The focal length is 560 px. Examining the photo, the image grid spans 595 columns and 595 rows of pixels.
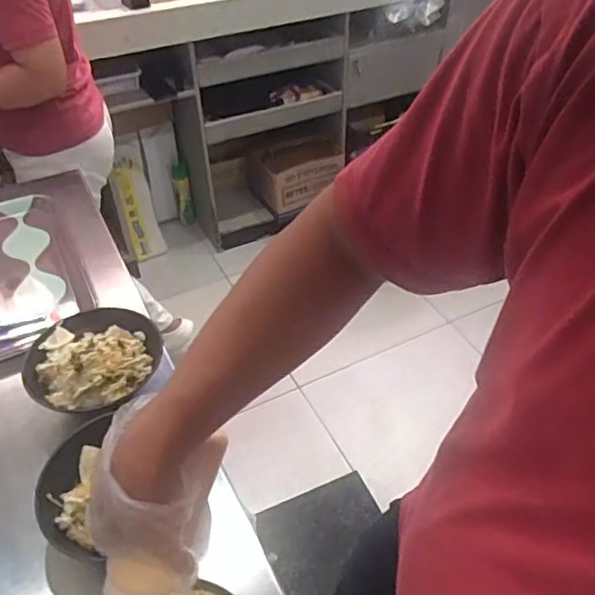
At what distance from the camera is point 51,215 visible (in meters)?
1.126

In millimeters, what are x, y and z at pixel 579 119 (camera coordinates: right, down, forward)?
(115, -73, 229)

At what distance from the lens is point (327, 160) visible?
2.224 meters

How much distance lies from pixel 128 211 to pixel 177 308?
41.3 centimetres

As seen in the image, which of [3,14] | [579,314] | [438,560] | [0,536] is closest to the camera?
[579,314]

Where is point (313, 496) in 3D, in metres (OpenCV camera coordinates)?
(0.042, 0.533, 1.512)

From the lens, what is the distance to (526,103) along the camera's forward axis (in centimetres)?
25.0

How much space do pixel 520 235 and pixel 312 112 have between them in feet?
6.158

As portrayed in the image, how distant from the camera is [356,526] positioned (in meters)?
1.477

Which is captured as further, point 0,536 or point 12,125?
point 12,125

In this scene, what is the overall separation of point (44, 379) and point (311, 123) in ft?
5.176

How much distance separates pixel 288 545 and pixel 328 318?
3.806ft

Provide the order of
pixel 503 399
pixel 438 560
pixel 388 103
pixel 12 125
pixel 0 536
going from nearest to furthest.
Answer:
pixel 503 399 → pixel 438 560 → pixel 0 536 → pixel 12 125 → pixel 388 103

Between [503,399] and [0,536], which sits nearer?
[503,399]

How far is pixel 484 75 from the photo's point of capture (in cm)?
28.0

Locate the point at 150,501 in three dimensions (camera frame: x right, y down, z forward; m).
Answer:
(-0.112, 0.155, 0.428)

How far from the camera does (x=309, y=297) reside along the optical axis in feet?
1.416

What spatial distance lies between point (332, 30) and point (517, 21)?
5.974 feet

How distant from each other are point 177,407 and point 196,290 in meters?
1.726

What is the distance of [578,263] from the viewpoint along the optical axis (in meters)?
0.239

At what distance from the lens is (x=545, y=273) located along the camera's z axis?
0.854 ft

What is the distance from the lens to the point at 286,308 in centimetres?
42.3

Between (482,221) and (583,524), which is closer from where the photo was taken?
(583,524)
